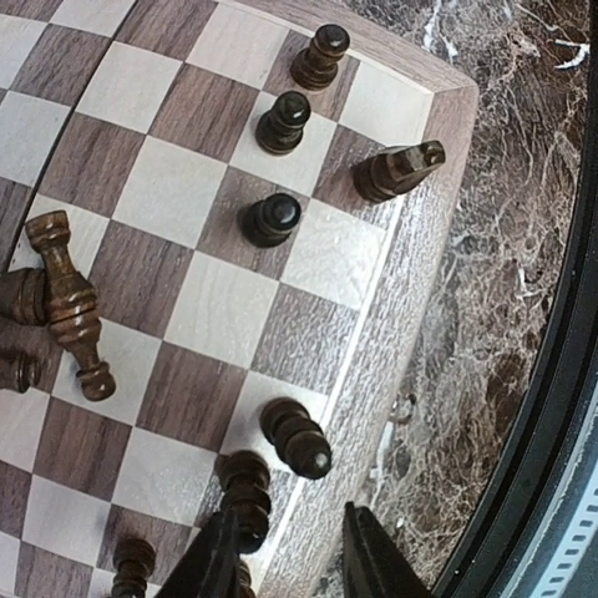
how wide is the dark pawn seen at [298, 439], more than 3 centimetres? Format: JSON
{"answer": false}

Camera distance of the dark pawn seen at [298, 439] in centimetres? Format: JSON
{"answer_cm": 10.9}

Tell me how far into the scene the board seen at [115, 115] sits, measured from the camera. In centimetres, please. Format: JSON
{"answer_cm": 12.8}

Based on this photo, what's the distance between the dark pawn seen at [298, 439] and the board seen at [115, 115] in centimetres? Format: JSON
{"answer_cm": 11.7}

